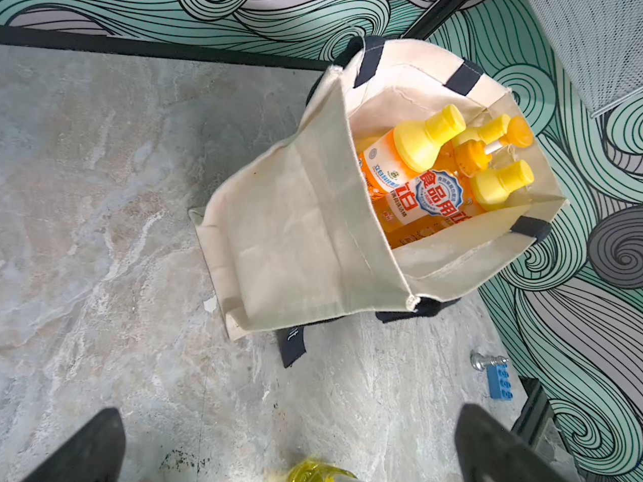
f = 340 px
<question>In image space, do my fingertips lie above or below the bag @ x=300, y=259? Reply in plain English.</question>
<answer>The fingertips appear below the bag @ x=300, y=259 in the 2D image.</answer>
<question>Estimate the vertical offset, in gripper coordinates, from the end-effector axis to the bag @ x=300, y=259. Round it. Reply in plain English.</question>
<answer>The TCP, moving up or down in gripper coordinates to center on the bag @ x=300, y=259, needs to go 6 cm down.</answer>
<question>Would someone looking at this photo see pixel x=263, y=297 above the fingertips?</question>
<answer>Yep.</answer>
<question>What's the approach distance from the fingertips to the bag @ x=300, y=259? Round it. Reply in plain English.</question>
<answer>The axial distance from the jaws to the bag @ x=300, y=259 is 17 cm.</answer>
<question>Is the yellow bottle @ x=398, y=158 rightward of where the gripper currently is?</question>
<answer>yep</answer>
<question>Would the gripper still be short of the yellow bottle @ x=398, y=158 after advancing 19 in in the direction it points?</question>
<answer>nope</answer>
